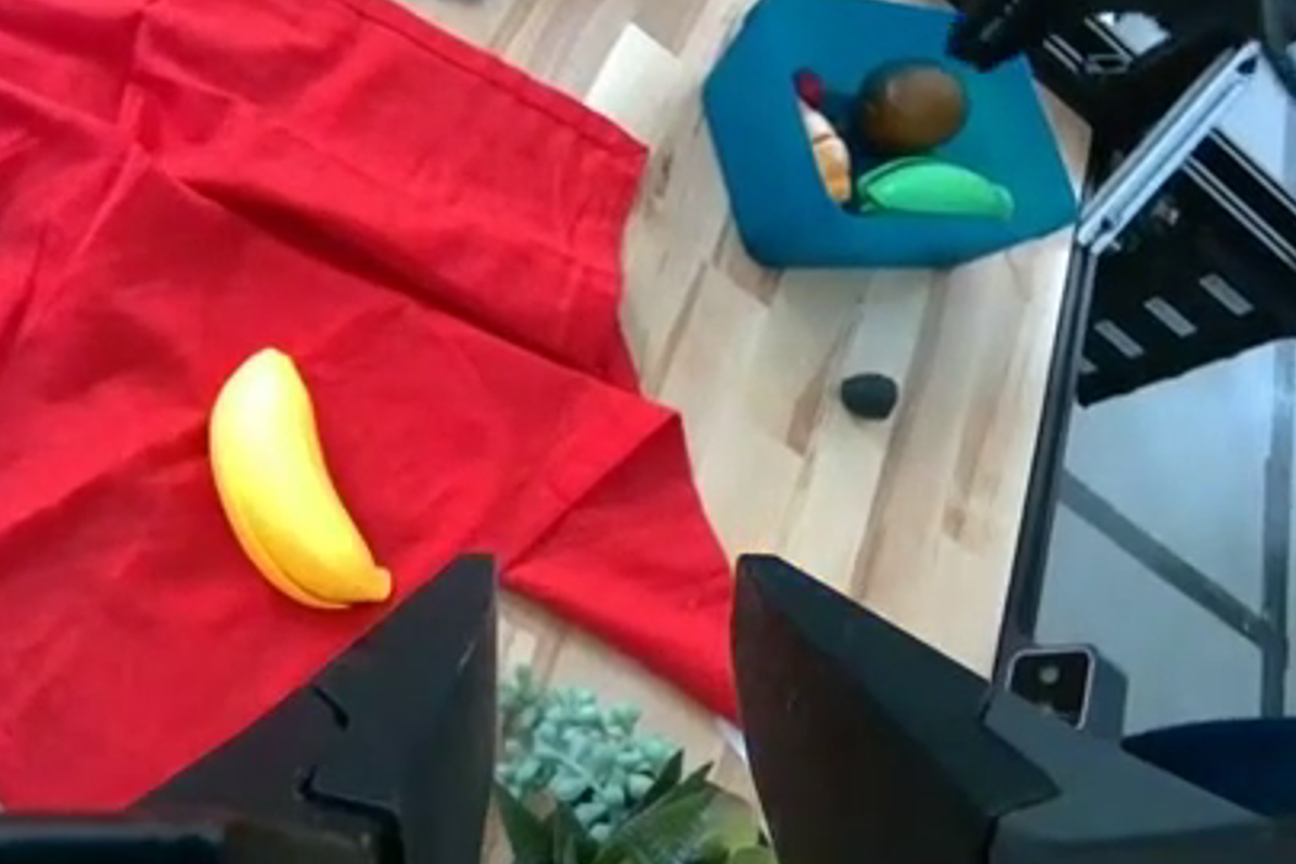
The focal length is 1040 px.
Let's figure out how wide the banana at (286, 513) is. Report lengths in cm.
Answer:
Approx. 3.6 centimetres.
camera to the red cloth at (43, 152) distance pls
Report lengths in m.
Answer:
Approx. 0.366 metres.
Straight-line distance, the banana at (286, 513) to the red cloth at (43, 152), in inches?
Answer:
Approx. 6.2 inches.
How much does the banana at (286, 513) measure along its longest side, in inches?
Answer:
Approx. 3.5 inches.
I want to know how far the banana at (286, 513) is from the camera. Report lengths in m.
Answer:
Approx. 0.348 metres.
